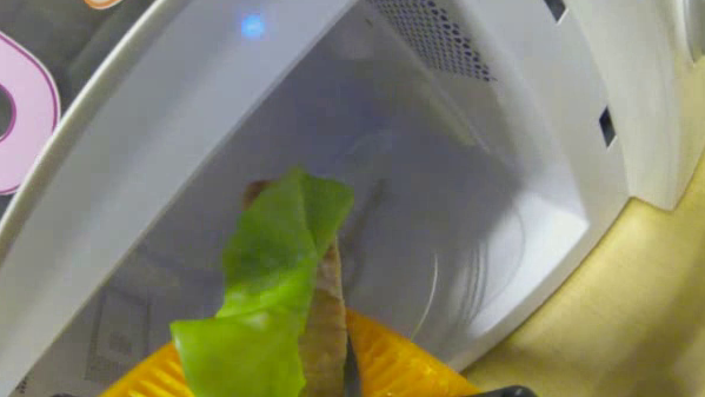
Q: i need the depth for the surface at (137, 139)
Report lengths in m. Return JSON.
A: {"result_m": 0.065}
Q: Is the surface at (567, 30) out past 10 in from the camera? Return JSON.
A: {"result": false}
